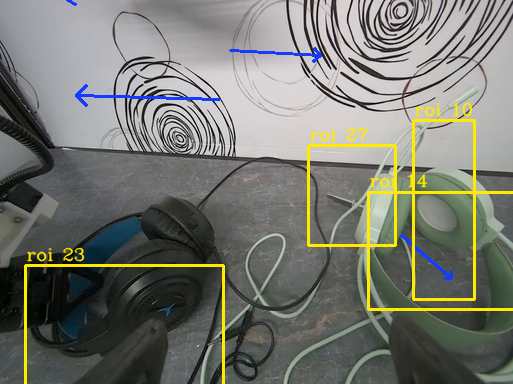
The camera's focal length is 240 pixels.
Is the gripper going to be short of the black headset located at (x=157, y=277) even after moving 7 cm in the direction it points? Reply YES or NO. YES
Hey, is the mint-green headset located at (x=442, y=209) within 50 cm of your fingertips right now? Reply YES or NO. YES
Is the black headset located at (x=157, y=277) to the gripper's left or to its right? left
